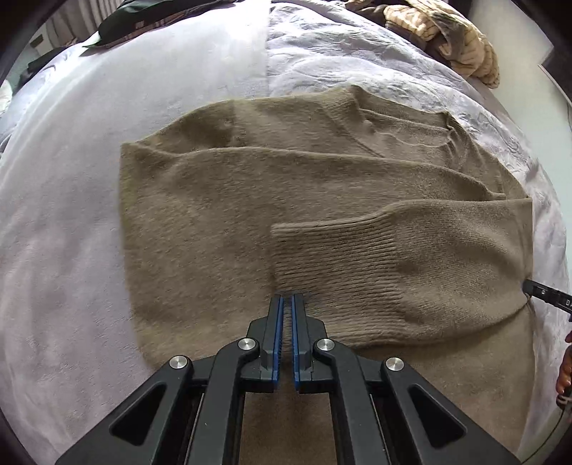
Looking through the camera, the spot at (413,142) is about 18.0cm away.
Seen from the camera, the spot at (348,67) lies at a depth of 20.7cm.
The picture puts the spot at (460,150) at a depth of 18.0cm.
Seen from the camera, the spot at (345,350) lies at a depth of 7.4cm.
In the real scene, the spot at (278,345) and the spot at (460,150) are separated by 27.3cm, point to point.
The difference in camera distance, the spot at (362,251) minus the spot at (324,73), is -6.4cm.
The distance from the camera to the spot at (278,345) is 8.0cm.
